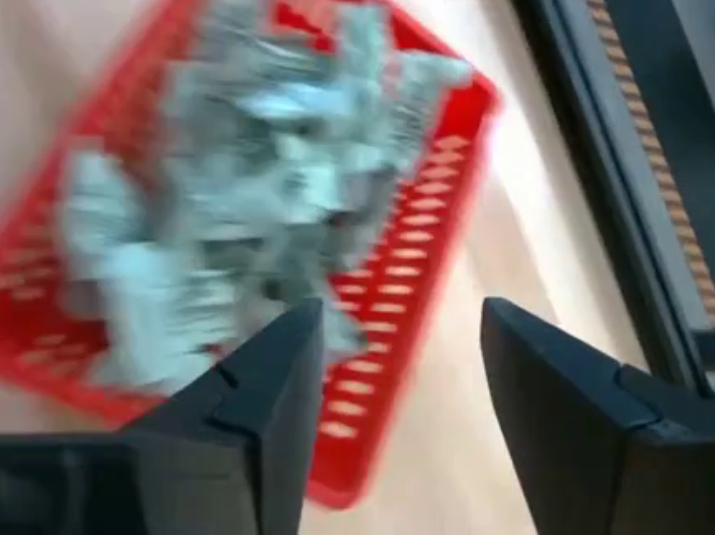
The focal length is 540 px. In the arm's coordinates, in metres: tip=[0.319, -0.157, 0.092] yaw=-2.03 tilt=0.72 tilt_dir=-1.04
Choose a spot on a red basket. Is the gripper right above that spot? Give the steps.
Red basket: at (10, 336)
Where the gripper would land: (271, 342)
Gap right in the picture ≈ -0.078 m
Gap up in the picture ≈ -0.002 m
Picture right, in the arm's axes = (cos(yaw), sin(yaw)) = (cos(-2.03), sin(-2.03)) = (-0.443, -0.896)
Picture up, in the arm's axes = (-sin(yaw), cos(yaw)) = (0.896, -0.443)
Move = gap right × picture right + gap up × picture up = -0.078 × (-0.443, -0.896) + (-0.002) × (0.896, -0.443) = (0.033, 0.071) m
New position = tip + move = (0.319, -0.157) + (0.033, 0.071) = (0.352, -0.086) m
Distance to move = √(0.033² + 0.071²) = 0.078 m
Lined up (within 0.02 m)? 0.078 ≥ 0.02, so no
